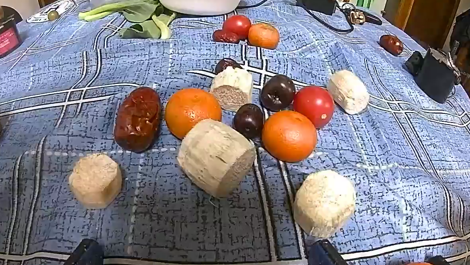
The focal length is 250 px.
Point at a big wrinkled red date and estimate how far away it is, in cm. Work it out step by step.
Pixel: (137, 118)
Edge pixels: (116, 115), (160, 123)
Span in pixels = sqrt((160 - 116)^2 + (123 - 115)^2) = 45 px
True span: about 2.6 cm
Depth = focal length * true span / span in pixels = 250 * 2.6 / 45 = 14.4 cm
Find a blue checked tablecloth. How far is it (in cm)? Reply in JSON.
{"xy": [199, 228], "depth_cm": 11.8}
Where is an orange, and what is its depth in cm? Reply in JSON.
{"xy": [263, 36], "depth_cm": 21.5}
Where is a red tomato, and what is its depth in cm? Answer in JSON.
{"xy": [314, 105], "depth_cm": 14.4}
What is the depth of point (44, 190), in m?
0.126
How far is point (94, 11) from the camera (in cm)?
29.9
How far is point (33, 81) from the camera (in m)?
0.199
